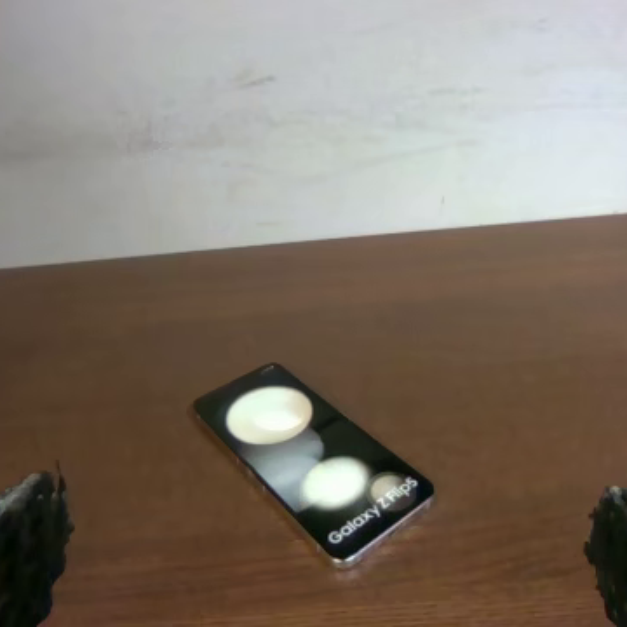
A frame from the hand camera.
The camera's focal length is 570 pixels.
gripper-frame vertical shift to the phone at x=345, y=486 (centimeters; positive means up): -15.1
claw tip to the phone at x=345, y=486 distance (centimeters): 22.7
